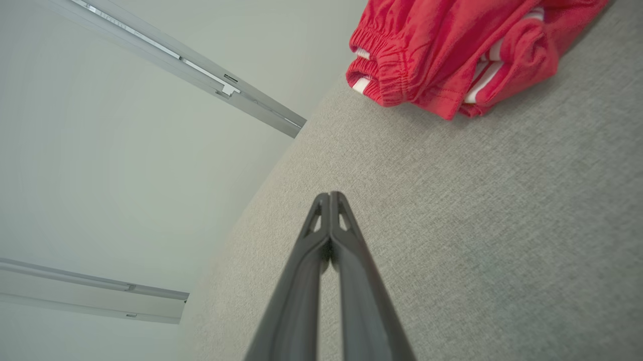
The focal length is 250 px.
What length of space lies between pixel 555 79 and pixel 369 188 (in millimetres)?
139

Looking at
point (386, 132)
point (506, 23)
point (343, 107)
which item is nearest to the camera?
point (506, 23)

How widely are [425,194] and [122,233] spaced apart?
100.9 centimetres

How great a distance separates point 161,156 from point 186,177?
9.2 cm

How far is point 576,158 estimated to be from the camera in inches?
4.55

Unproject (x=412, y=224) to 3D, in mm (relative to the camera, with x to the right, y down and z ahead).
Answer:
(64, 31, 172)

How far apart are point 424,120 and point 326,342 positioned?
0.636 ft

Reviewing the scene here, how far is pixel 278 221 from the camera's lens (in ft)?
1.091

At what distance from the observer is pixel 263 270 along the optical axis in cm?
31.3

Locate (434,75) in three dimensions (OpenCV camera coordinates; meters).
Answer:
(0.076, -0.070, 0.163)

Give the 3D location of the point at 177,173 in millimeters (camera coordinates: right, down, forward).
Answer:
(-433, -20, 734)

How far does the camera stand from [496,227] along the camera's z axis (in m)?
0.133

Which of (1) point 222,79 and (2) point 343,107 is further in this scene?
(1) point 222,79

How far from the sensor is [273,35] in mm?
575

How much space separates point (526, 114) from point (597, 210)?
6.3 cm

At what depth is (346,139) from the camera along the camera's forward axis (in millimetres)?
273

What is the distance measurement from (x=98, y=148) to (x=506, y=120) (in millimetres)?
876

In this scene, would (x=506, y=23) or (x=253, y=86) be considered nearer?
(x=506, y=23)

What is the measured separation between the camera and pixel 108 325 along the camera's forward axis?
0.859 metres

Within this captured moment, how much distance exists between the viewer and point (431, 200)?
16.7cm

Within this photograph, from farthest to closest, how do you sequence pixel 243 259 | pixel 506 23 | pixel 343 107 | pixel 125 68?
pixel 125 68 → pixel 243 259 → pixel 343 107 → pixel 506 23

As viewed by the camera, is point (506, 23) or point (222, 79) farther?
point (222, 79)

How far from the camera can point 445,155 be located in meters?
0.171
